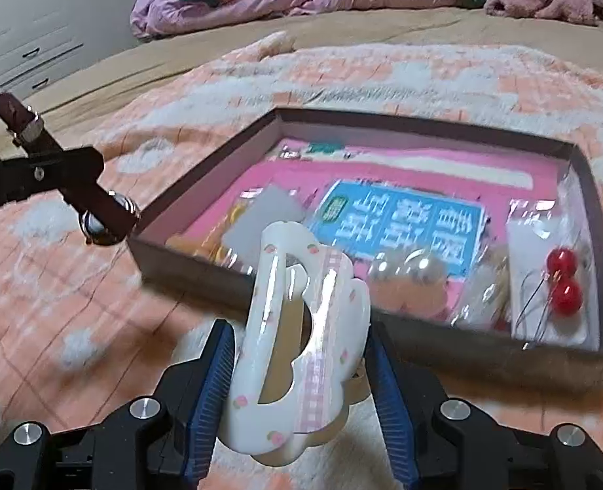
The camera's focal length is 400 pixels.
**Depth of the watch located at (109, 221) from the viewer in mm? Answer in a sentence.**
I'd say 193 mm.

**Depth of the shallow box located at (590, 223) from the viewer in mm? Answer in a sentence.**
It's 227 mm away.

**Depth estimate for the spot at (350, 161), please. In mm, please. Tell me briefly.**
366 mm.

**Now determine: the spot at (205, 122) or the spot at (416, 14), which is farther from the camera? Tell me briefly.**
Looks like the spot at (416, 14).

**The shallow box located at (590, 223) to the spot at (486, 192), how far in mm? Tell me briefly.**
Close to 96 mm.

